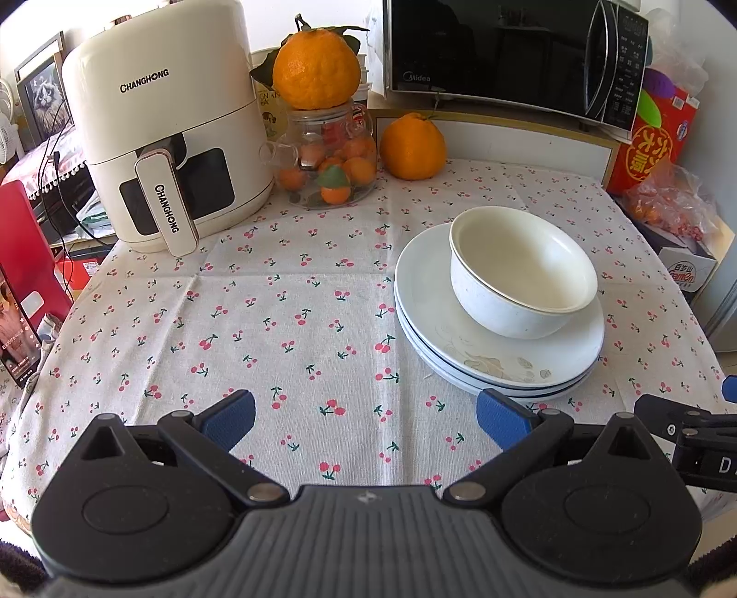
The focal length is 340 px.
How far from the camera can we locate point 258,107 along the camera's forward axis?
348mm

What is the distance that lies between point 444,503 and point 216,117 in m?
0.38

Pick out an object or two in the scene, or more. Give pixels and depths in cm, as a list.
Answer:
- white air fryer [171,134]: 27.4 cm
- microwave [511,55]: 37.5 cm
- white bowl [523,272]: 25.8 cm

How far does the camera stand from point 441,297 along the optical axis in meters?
0.26

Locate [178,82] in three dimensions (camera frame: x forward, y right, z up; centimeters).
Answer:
(24.4, -18.5, 22.8)

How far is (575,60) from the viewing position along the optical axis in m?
0.36

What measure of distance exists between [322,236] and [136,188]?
0.22m

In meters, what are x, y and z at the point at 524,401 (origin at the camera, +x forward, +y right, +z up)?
(0.202, 0.105, -0.059)

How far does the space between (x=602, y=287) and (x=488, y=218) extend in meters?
0.18

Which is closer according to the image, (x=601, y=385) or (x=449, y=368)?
(x=449, y=368)

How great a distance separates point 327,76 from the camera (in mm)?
287

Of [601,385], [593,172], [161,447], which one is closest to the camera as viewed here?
[161,447]

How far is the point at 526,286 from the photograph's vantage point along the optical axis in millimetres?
254

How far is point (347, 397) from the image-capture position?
241 millimetres

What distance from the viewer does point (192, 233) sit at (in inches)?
12.13

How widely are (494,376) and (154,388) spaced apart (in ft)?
0.86

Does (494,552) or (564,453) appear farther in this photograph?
(564,453)

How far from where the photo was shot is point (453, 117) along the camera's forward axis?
49.6 cm
